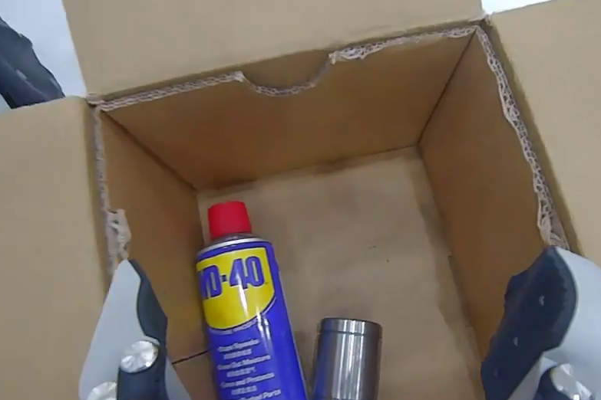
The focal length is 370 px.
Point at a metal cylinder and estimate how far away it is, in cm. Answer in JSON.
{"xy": [349, 375], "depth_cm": 27.1}
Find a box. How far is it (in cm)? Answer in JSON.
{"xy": [316, 105], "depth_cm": 25.1}
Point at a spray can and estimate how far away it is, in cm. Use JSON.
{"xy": [253, 342], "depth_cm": 26.2}
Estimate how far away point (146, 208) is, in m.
0.23
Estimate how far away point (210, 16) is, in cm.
19.4
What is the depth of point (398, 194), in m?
0.34
